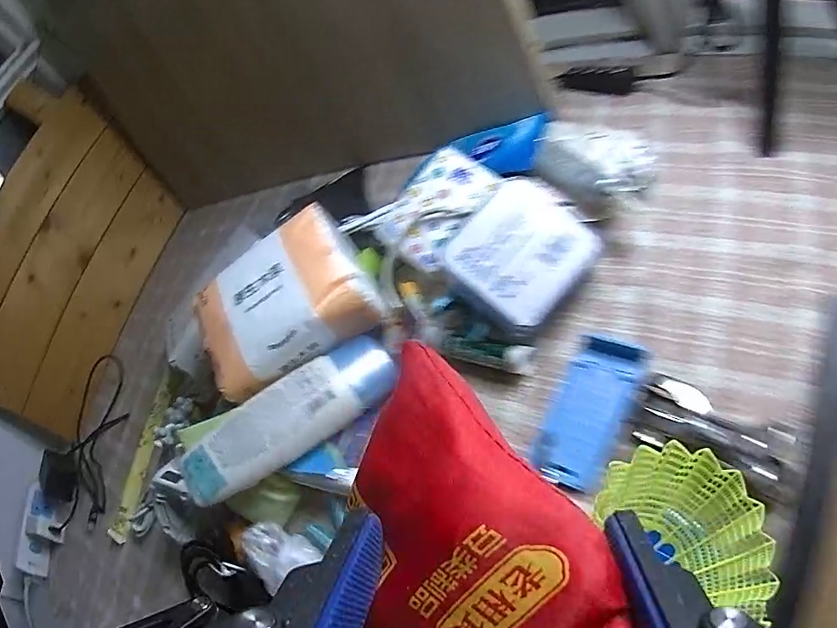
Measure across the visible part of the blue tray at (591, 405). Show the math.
True size ≈ 3.9 cm
Edge pixels: (554, 395), (622, 427)
Apparent size = √((622 − 554)² + (427 − 395)²) = 75 px
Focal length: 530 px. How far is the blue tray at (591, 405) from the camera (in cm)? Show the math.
Depth = focal length × true size / apparent size = 530 × 3.9 / 75 = 27.6 cm
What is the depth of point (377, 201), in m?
0.41
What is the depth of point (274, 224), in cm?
47.5
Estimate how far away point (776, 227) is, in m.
0.26
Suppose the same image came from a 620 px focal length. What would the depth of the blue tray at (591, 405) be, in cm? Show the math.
Depth = focal length × true size / apparent size = 620 × 3.9 / 75 = 32.2 cm
